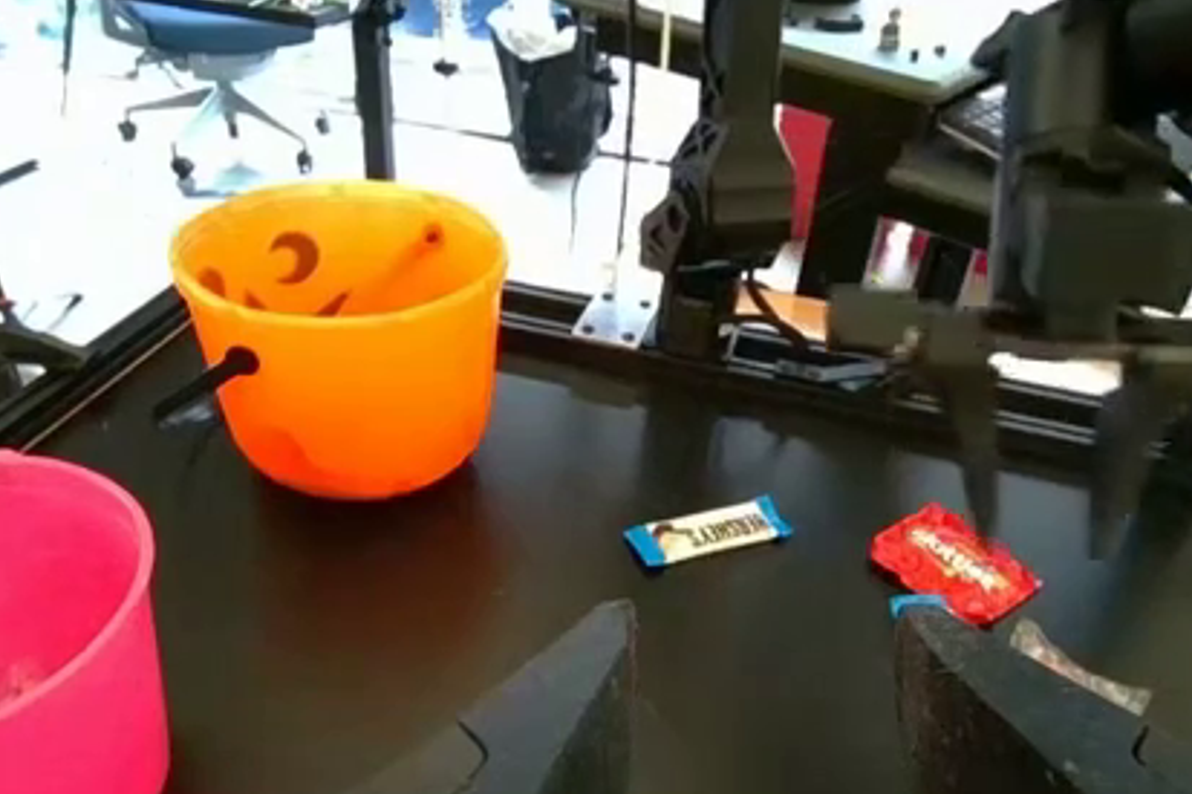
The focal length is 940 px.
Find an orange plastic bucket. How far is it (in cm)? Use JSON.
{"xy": [336, 275], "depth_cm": 58.3}
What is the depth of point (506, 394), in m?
0.64
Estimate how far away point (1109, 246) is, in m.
0.31
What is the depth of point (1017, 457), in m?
0.65
